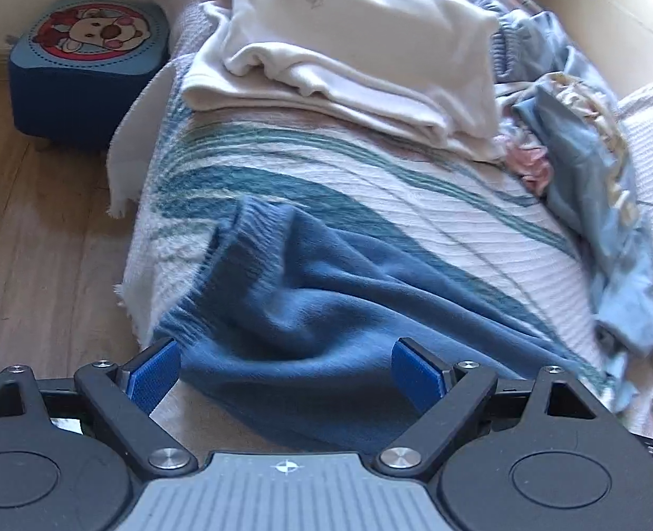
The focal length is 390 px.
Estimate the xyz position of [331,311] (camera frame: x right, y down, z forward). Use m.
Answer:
(0.002, 0.021, 0.183)

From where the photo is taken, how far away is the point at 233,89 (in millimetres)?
265

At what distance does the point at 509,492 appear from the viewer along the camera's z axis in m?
0.050

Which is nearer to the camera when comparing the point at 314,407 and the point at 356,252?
the point at 314,407

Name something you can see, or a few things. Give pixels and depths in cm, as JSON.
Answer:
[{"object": "bedspread", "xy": [402, 193], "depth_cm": 29.5}, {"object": "dark blue garment", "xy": [349, 320], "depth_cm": 18.5}]

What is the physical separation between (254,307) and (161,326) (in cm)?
4.8

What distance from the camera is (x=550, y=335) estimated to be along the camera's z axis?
1.086 feet

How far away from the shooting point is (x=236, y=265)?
6.83 inches

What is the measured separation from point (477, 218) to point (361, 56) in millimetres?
184

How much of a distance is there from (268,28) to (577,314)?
42.6cm

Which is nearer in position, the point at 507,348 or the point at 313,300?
the point at 313,300

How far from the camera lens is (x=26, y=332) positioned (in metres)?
0.447

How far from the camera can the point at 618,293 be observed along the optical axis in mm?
392

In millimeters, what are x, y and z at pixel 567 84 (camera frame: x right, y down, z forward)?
(375, -266, 471)

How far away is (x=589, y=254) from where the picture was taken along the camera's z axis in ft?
1.387

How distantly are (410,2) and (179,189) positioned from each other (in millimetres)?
308

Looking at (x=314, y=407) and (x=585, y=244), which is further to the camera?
(x=585, y=244)

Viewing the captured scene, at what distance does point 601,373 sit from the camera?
0.356m
